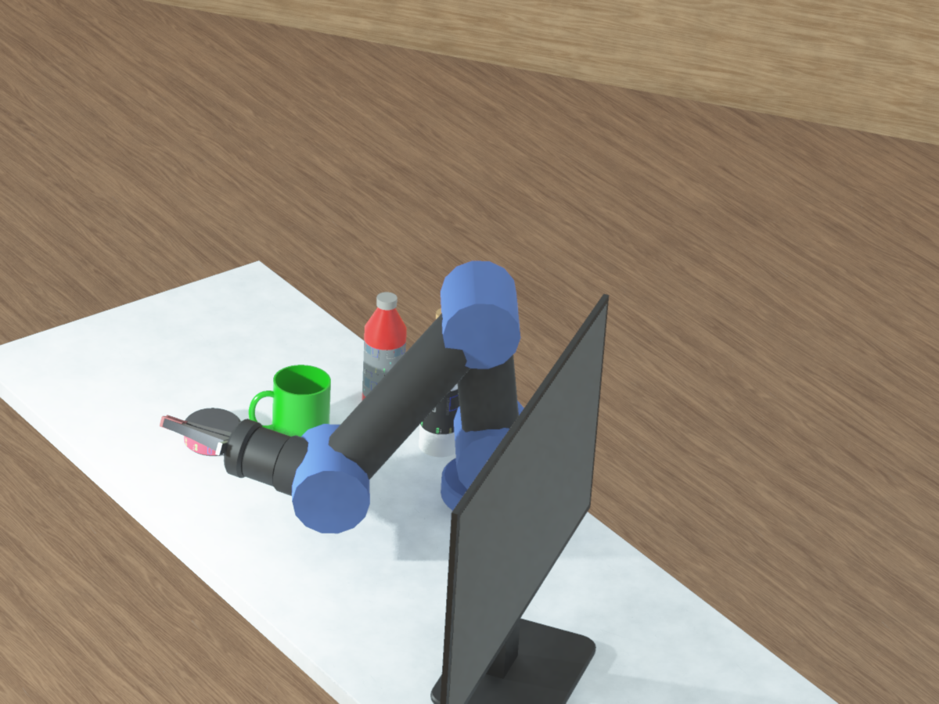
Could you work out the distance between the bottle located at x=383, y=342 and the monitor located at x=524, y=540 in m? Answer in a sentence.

The estimated distance from the monitor located at x=524, y=540 to the bottle located at x=383, y=342 is 0.68m.

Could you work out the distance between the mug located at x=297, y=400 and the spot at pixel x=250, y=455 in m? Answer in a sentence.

The estimated distance from the spot at pixel x=250, y=455 to the mug located at x=297, y=400 is 0.21m.

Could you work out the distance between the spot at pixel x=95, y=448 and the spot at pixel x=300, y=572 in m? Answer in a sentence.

The estimated distance from the spot at pixel x=300, y=572 to the spot at pixel x=95, y=448 is 0.42m.

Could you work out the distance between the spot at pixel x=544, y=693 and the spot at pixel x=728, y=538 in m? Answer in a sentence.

The estimated distance from the spot at pixel x=728, y=538 to the spot at pixel x=544, y=693 is 1.62m.

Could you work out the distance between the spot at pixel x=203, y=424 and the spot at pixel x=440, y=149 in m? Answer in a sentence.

The estimated distance from the spot at pixel x=440, y=149 to the spot at pixel x=203, y=424 is 2.41m.

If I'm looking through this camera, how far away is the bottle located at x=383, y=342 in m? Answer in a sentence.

The bottle located at x=383, y=342 sits 4.60m from the camera.

